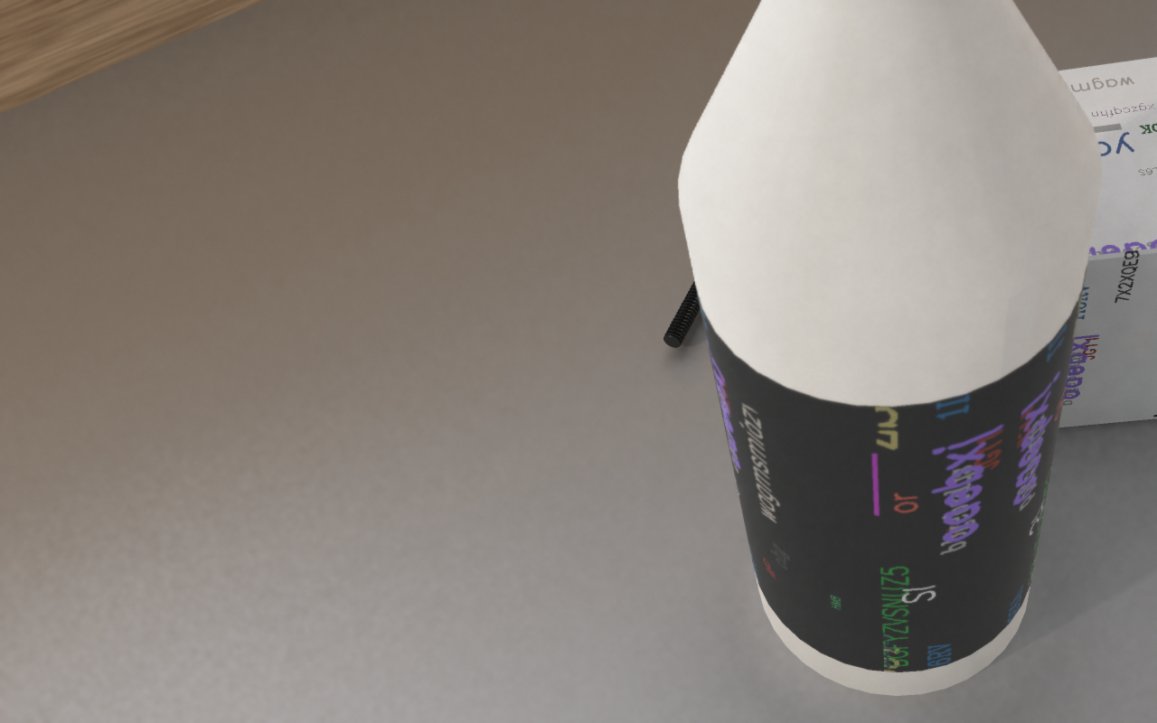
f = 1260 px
What's the depth to point x=740, y=164?
A: 30 centimeters B: 20 centimeters C: 70 centimeters D: 46 centimeters
=> B
Can you tell how far point x=1135, y=377 is from the camera?
A: 33 centimeters B: 9 centimeters C: 21 centimeters D: 14 centimeters
=> A
Find the depth of point x=315, y=530.
A: 38 centimeters B: 70 centimeters
=> A
Point x=864, y=247 vs point x=695, y=90: is the first one nearer the camera?
A: Yes B: No
=> A
What's the depth to point x=512, y=658?
A: 34 centimeters B: 20 centimeters
=> A
Tell me the distance from the camera to point x=526, y=129.
A: 101 centimeters B: 220 centimeters C: 46 centimeters D: 480 centimeters
=> C
